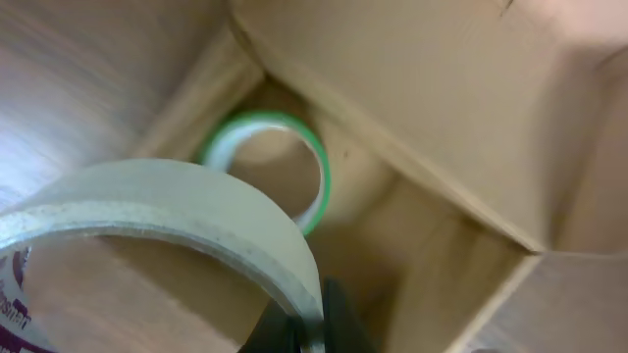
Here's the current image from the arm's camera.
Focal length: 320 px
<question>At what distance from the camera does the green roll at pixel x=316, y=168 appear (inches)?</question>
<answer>10.1 inches.</answer>
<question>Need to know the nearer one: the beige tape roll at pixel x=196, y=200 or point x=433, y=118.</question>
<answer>The beige tape roll at pixel x=196, y=200.</answer>
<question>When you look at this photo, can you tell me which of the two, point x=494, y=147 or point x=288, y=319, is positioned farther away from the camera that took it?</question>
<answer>Point x=494, y=147.</answer>
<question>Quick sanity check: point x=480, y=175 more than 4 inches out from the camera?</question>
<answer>Yes.</answer>
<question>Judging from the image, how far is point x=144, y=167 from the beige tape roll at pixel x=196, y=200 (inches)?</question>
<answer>0.8 inches.</answer>
